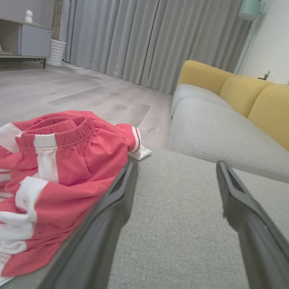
Which is the more faraway one, point 138,63 or point 201,208? Point 138,63
Need depth of the garment located at 40,181 from the camera. 20 cm
Along the viewing direction, how far away is point 13,106? 150 cm
How far would I have to move to get from the garment located at 40,181 to point 201,208 in a straight line? 22 cm
How far is point 100,11 beyond point 37,278 as seen from the camera? 325 cm
Need depth of point 211,24 from the camera. 320 cm
Camera distance of point 143,43? 349 cm
